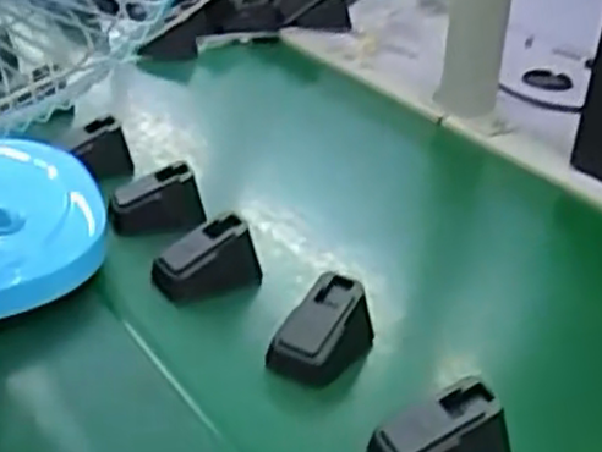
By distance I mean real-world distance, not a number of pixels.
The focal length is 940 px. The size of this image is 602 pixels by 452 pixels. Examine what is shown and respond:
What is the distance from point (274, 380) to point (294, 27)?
63.4 cm

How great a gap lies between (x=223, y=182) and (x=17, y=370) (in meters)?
0.523

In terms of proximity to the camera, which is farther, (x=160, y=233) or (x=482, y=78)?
(x=482, y=78)

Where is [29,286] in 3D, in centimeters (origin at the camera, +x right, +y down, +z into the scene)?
(-15.8, 3.5, 54.2)

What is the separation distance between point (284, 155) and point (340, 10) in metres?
0.211

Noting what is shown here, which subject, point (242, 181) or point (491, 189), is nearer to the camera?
point (491, 189)

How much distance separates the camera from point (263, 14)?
1.080m

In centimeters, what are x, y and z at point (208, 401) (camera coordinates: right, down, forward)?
(-5.5, 10.5, 55.8)

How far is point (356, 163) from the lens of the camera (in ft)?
3.203

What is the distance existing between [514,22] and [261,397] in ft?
2.215

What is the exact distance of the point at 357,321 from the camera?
560 mm

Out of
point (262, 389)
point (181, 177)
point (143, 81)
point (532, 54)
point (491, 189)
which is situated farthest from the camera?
point (532, 54)

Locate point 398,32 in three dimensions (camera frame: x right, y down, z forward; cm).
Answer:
(11.3, -22.7, 111.3)

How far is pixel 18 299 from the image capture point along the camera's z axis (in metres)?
0.538

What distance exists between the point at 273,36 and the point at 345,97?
145mm

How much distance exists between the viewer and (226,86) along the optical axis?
1015 millimetres

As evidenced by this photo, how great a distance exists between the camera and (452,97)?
3.134 ft

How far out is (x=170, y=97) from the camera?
1003 millimetres

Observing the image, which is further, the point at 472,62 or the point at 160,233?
the point at 472,62

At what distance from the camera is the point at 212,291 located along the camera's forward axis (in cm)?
61.5

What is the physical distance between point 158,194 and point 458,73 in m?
0.384

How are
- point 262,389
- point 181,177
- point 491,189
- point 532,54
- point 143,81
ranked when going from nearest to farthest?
point 262,389 → point 181,177 → point 491,189 → point 143,81 → point 532,54

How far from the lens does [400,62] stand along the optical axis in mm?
1030
